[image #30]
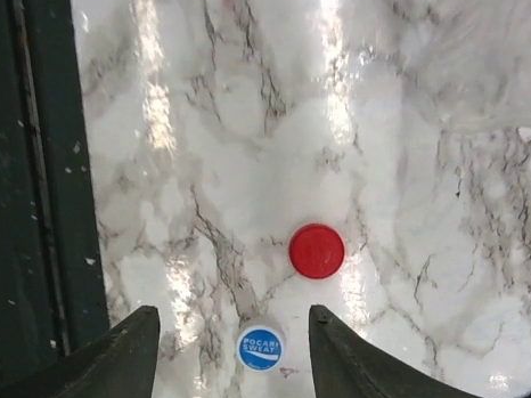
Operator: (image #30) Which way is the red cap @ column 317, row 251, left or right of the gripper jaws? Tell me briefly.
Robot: Right, that's it.
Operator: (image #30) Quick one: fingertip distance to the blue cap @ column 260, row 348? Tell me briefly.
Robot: 0.117 m in a straight line.
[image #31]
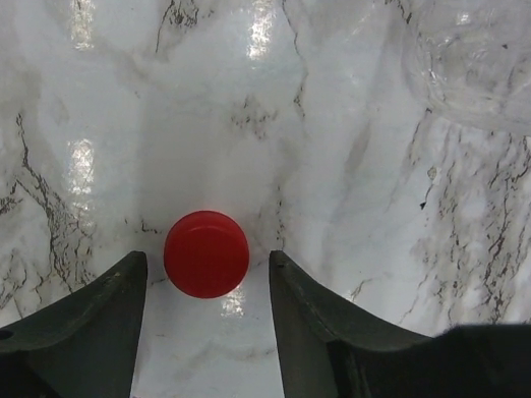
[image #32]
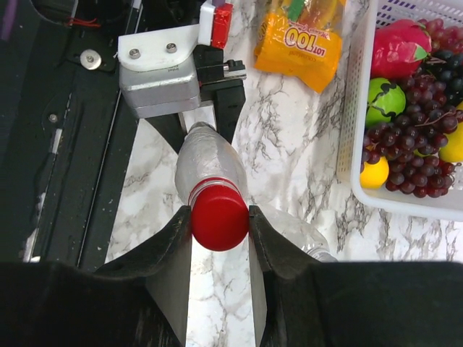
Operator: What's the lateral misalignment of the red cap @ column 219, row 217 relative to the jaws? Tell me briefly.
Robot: Something like 0.001 m left.
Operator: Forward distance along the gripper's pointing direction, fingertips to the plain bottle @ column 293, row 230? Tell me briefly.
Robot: 0.076 m along the approach axis.
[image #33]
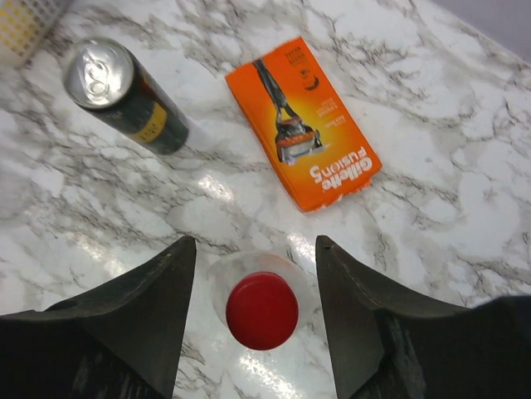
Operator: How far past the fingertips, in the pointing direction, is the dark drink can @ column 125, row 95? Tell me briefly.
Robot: Close to 0.130 m.
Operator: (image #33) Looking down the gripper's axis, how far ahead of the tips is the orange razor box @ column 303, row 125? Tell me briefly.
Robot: 0.212 m more.
